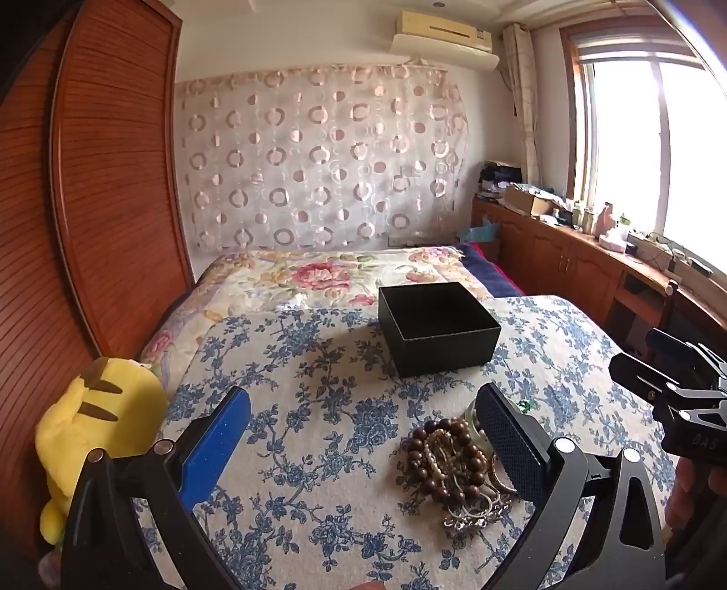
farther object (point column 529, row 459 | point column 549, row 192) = point column 549, row 192
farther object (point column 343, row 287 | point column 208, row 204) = point column 208, row 204
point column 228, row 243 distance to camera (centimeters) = 205
